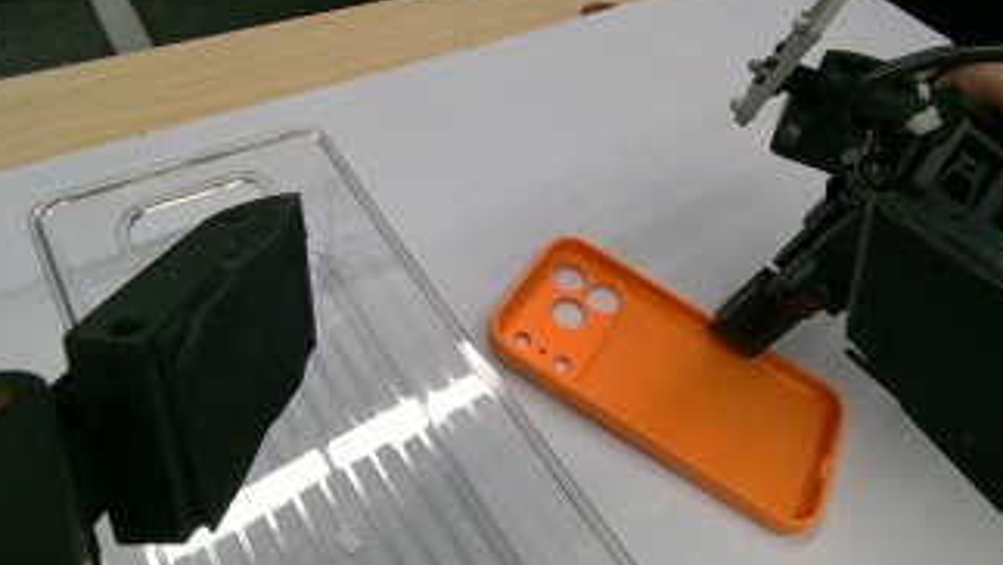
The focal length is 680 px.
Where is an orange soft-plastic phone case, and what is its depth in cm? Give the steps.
Location: (734, 417)
Edge pixels: (521, 283), (831, 478)
Size in the image = √((831 - 521)² + (478 - 283)²) = 366 px
True size ≈ 15.6 cm
Depth = focal length × true size / size in the image = 680 × 15.6 / 366 = 29.0 cm
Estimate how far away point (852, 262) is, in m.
0.239
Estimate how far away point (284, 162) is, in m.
0.263
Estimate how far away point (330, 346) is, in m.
0.281
